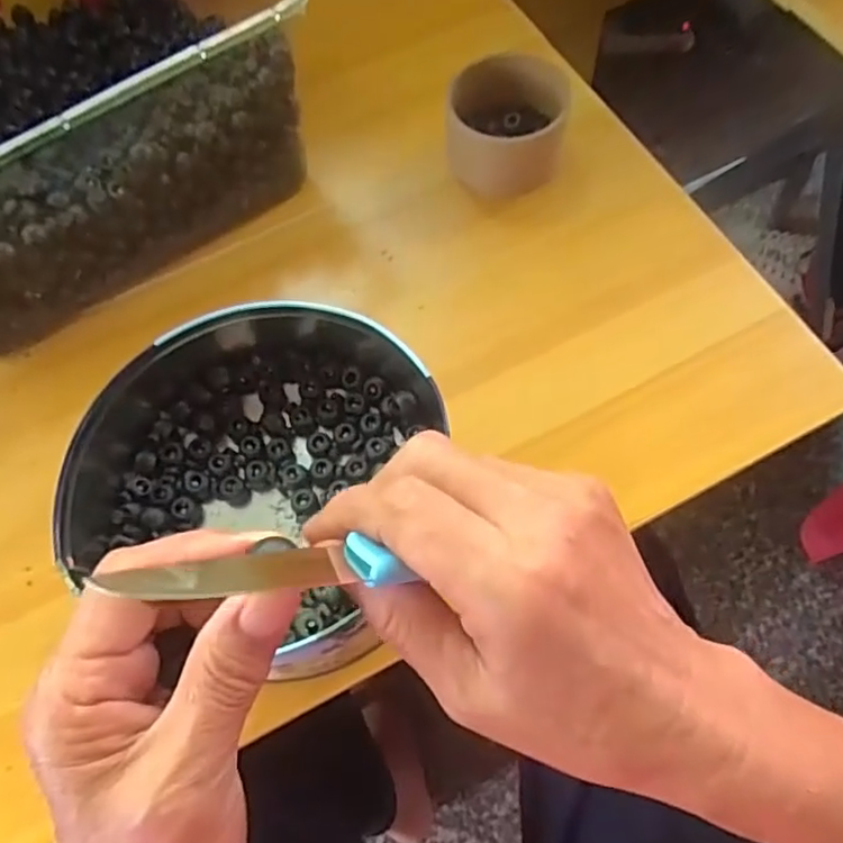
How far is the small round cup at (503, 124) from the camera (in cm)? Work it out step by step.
Edges: (507, 53), (507, 197)
Physical size ≈ 10.0 cm
Size in pixels = 197 - 53 = 144 px
Focal length ≈ 700 px
Distance from the camera = focal length · physical size / size in pixels = 700 · 10.0 / 144 = 48.6 cm
